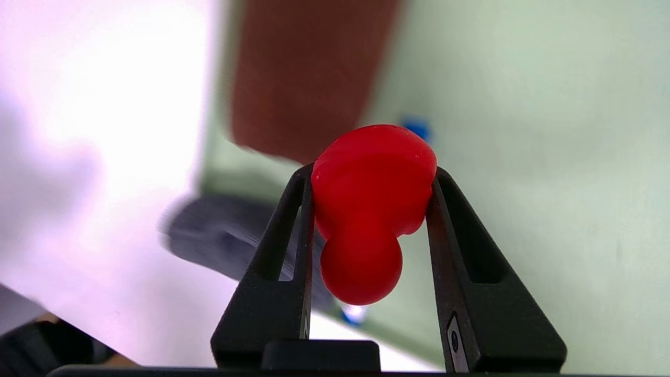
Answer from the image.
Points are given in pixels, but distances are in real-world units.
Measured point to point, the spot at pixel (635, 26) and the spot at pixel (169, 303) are 385 mm apart.
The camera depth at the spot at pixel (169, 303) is 309 mm.
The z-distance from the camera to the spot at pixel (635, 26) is 177 mm.
